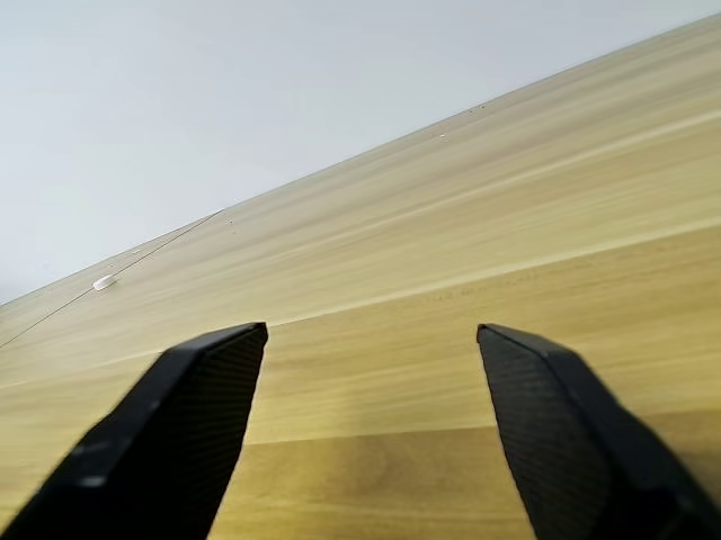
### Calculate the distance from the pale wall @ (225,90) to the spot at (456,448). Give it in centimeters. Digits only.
59.8

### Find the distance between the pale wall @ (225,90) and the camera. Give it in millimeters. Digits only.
520

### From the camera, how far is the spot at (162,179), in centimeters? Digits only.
61.8

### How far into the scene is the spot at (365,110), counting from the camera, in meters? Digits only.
0.516

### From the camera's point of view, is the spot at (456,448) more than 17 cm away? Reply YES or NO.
NO

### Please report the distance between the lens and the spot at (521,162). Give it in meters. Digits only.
0.274

